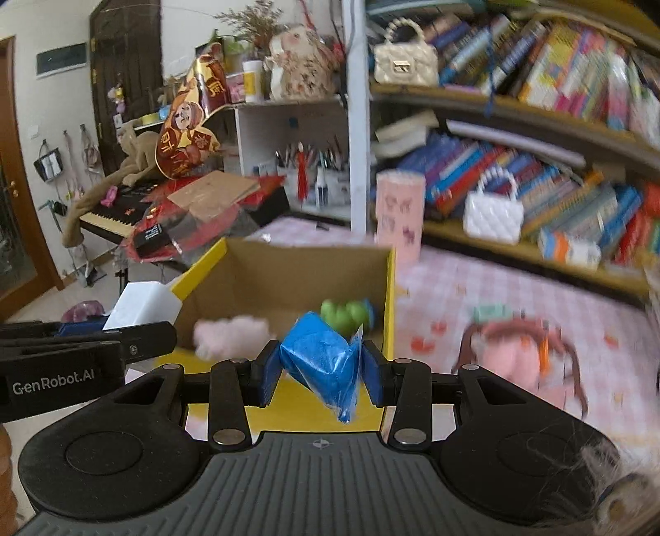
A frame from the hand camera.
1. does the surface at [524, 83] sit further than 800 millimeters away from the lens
no
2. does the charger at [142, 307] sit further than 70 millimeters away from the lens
yes
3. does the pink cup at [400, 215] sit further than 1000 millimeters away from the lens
no
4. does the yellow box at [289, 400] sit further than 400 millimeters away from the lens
no
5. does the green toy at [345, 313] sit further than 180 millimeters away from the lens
yes
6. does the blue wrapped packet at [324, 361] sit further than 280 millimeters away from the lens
no
